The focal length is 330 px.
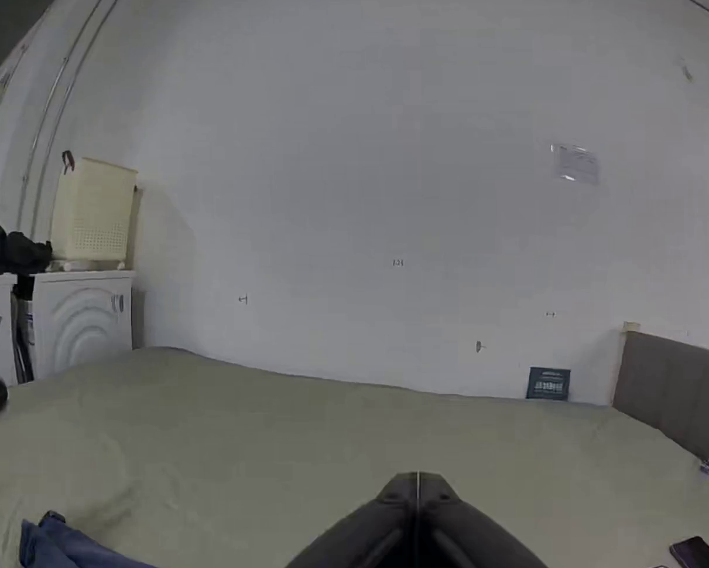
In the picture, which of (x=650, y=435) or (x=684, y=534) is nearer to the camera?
(x=684, y=534)

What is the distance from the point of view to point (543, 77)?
3.691 feet

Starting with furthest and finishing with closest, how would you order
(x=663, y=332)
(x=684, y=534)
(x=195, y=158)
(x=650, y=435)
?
(x=195, y=158) → (x=663, y=332) → (x=650, y=435) → (x=684, y=534)

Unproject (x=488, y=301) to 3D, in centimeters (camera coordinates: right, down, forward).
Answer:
(49.6, 5.9, 116.7)

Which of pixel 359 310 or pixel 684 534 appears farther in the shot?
pixel 359 310

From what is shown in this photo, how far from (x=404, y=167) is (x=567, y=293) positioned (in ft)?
2.637

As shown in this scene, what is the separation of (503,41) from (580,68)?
37.1cm

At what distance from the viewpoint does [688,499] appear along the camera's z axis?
12.21 inches

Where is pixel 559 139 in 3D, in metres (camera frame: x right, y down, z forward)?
(0.795, -0.625, 1.112)

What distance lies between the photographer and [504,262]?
1.157 meters

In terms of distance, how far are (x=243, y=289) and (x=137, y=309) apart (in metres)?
0.694

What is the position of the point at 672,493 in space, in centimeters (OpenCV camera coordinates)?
(61.3, 40.2, 34.6)

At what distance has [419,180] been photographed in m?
1.230

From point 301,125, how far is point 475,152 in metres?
0.720

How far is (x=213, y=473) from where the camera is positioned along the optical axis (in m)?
0.521

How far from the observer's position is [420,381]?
121.1cm

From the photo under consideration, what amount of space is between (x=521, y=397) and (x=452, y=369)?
0.998ft

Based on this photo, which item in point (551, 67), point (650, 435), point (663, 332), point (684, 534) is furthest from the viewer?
point (551, 67)

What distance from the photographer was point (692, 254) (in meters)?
0.952

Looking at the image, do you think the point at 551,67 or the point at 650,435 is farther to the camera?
the point at 551,67

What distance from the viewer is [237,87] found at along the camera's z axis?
1412 mm

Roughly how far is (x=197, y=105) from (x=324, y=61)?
0.668 meters

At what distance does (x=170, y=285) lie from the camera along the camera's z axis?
1476mm
